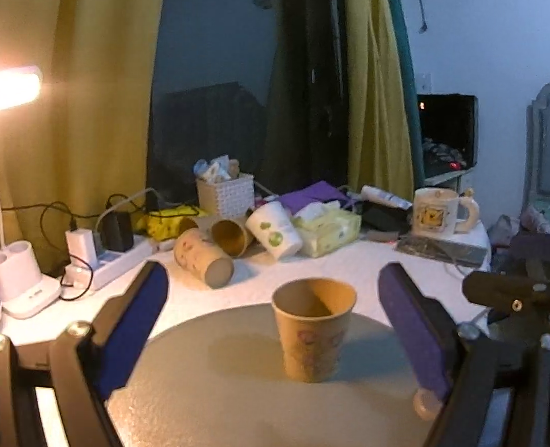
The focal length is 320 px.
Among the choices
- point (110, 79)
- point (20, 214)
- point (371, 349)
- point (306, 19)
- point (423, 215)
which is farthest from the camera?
point (306, 19)

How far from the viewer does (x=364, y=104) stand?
1153 millimetres

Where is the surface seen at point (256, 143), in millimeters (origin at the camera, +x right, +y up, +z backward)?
(-69, 289, -1112)

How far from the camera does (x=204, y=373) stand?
0.28 m

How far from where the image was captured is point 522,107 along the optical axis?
1.56m

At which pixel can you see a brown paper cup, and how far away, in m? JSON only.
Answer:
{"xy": [312, 332], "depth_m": 0.237}

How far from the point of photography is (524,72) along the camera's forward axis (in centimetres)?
147.4

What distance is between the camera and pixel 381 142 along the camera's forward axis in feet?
3.92

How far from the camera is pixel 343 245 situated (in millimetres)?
571

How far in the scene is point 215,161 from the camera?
653mm

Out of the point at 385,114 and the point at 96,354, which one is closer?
the point at 96,354

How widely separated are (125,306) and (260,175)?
1.10 m

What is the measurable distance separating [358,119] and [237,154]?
0.52 m

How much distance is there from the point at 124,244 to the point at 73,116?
23.3cm

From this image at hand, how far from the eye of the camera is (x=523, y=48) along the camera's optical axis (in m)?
1.42

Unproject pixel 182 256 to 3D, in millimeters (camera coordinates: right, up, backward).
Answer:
(-139, -52, -461)

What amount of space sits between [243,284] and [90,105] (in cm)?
37.8

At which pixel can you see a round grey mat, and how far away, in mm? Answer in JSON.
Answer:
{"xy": [252, 411], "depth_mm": 233}
